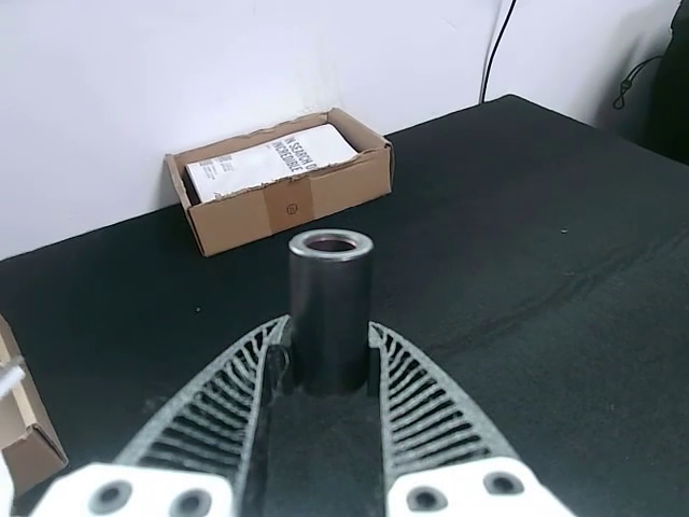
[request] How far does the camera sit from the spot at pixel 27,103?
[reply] 15.7 inches
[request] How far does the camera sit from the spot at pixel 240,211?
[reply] 15.9 inches
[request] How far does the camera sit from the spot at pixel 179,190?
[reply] 16.0 inches
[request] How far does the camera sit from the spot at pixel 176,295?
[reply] 14.9 inches
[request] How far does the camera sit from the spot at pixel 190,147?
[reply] 18.9 inches
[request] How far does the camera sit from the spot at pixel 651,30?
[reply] 27.0 inches
